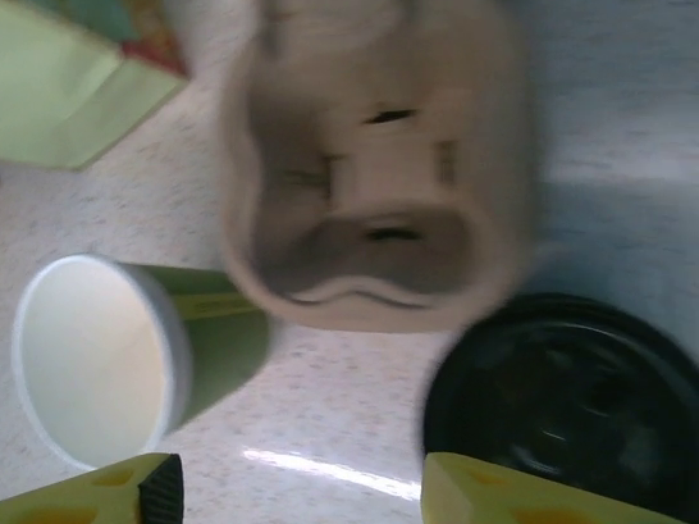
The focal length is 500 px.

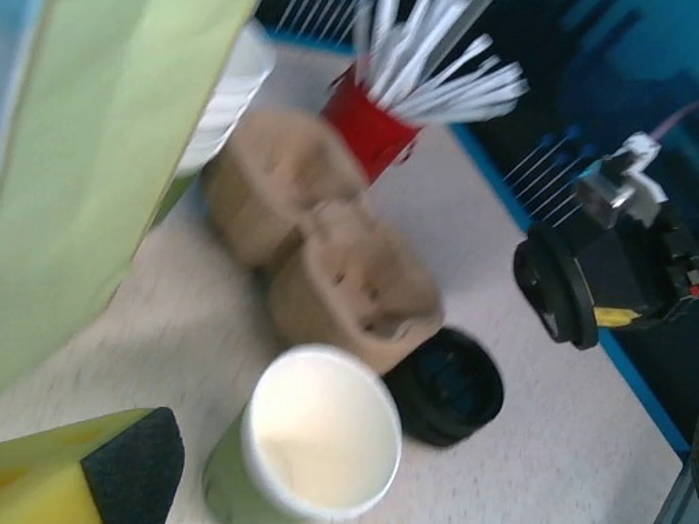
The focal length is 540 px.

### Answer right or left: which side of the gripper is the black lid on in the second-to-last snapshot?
right

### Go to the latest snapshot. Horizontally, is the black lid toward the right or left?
right

